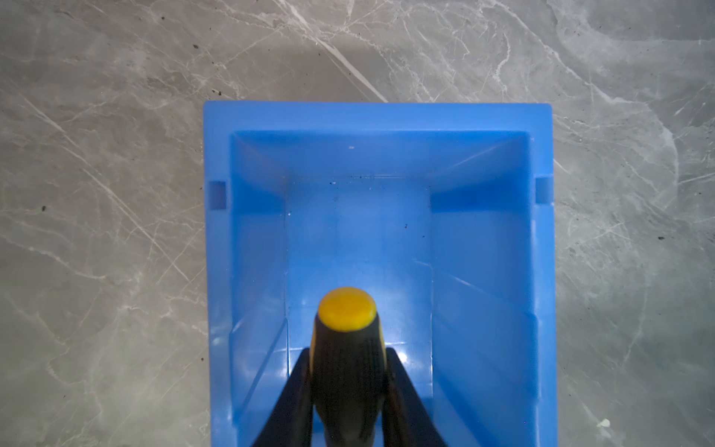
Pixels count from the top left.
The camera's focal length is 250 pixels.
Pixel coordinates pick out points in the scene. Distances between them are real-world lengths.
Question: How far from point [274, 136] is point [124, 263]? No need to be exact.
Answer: 19 cm

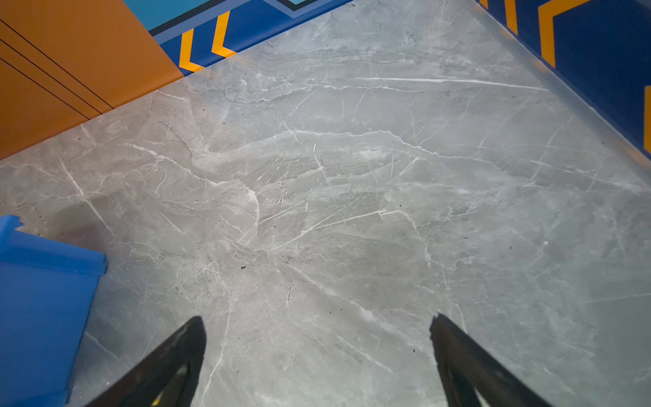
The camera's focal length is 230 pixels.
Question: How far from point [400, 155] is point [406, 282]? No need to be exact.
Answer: 14 cm

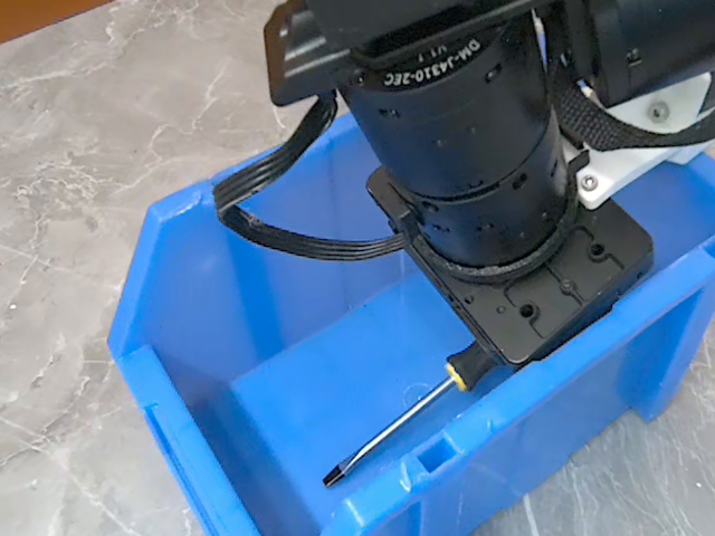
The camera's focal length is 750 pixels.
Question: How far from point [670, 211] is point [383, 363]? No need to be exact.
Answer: 16 cm

